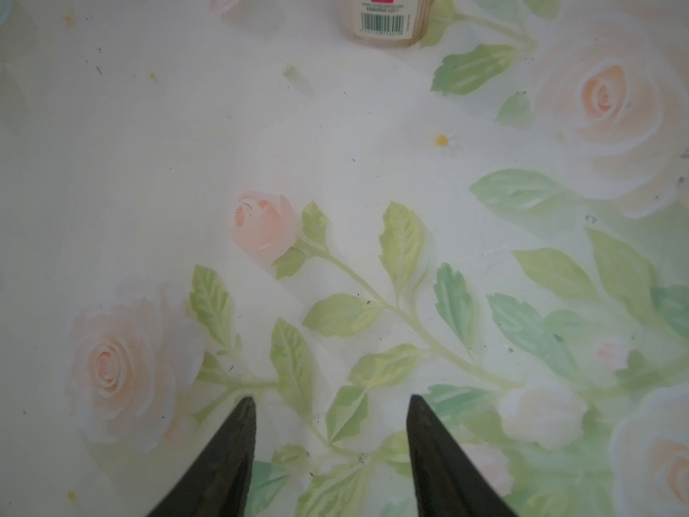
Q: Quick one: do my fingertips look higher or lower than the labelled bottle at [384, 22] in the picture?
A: lower
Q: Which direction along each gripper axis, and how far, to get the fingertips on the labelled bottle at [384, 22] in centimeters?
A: right 3.1 cm, then up 12.4 cm, then forward 15.6 cm
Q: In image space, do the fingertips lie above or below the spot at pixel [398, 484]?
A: above
